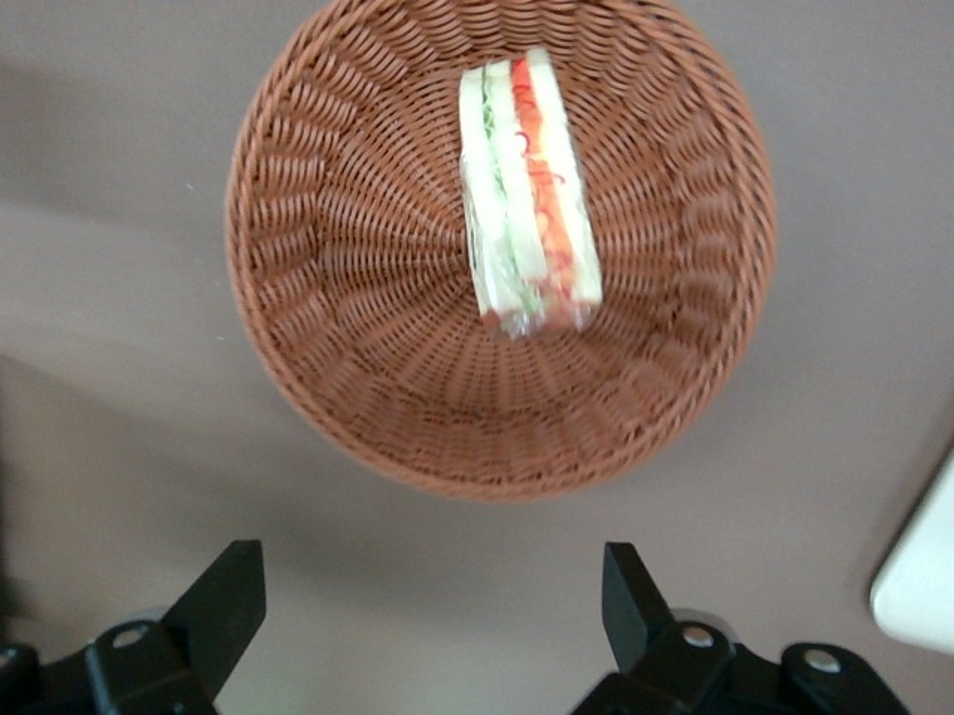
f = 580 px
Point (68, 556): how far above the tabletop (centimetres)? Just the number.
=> 0.0
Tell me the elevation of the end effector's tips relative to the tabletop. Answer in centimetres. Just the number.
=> 22.9
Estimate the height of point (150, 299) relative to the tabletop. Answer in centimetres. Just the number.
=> 0.0
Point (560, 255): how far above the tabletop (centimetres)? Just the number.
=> 11.9
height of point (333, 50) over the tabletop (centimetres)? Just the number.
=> 4.5
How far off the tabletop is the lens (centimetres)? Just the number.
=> 36.5
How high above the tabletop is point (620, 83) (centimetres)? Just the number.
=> 2.1
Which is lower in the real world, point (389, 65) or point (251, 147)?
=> point (389, 65)
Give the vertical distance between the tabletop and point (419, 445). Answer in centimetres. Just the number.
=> 3.5
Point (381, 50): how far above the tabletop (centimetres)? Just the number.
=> 3.1
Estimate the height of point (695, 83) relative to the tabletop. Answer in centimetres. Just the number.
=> 5.4
